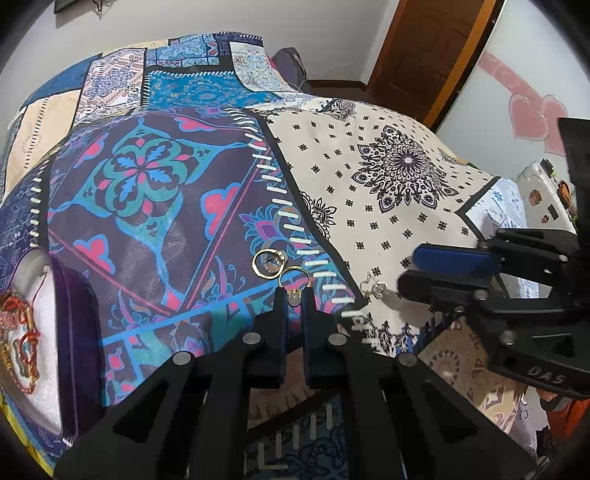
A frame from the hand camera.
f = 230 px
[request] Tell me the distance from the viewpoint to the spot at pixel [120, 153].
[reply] Relative to the camera, the spot at pixel [120, 153] sits at a depth of 0.124 metres.
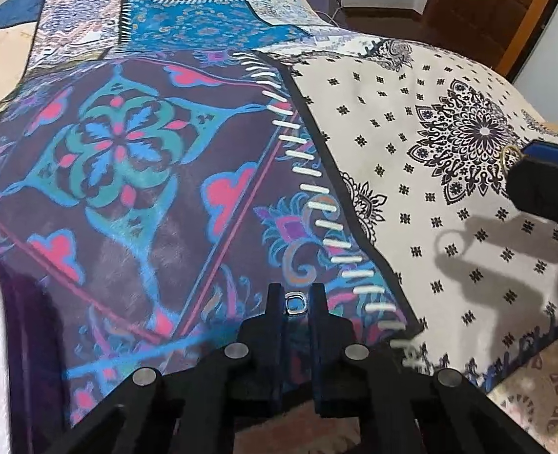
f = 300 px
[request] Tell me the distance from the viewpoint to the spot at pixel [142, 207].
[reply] Relative to the camera, the spot at pixel [142, 207] sits at a depth of 0.128 metres.
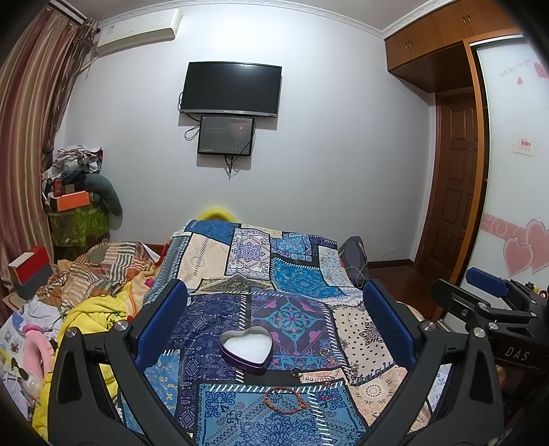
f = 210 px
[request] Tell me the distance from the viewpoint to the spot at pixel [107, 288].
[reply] Relative to the camera, the spot at pixel [107, 288] sits at a depth of 0.633 metres.
